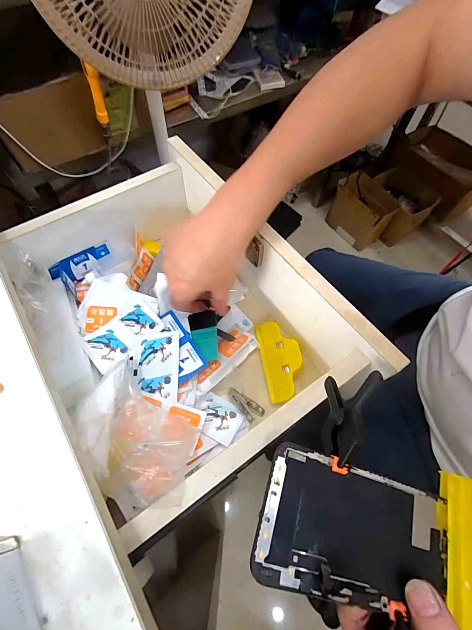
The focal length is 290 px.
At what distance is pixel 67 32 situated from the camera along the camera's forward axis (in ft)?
1.441

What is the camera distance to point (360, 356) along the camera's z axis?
0.264 meters

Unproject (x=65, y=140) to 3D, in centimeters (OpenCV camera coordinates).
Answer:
(-36.3, -36.9, 60.4)

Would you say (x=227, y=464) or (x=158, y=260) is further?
(x=158, y=260)

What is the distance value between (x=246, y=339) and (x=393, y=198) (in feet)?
3.676

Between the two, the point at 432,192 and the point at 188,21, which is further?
the point at 432,192

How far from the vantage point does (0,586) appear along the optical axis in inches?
5.26

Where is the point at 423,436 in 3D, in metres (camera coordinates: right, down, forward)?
(0.232, 0.152, 0.356)

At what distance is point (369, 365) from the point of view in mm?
259

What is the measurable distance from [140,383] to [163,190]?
25.3 cm

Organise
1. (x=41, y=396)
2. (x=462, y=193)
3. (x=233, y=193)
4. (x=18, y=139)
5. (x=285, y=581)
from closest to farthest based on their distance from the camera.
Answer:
1. (x=285, y=581)
2. (x=41, y=396)
3. (x=233, y=193)
4. (x=18, y=139)
5. (x=462, y=193)

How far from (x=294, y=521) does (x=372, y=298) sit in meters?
0.459

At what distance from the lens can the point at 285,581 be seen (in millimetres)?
147

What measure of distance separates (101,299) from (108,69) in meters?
0.418

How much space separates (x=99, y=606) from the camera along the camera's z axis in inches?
5.74

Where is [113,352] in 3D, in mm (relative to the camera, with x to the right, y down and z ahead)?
(-148, 46, 339)

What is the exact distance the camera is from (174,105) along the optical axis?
29.04 inches

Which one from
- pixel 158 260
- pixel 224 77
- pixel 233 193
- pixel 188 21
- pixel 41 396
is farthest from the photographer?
pixel 224 77

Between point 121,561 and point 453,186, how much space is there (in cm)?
150.9

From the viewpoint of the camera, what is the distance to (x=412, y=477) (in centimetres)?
33.0

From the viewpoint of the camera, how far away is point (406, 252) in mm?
1205

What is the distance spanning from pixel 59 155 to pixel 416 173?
1.231 meters

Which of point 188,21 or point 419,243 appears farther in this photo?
point 419,243
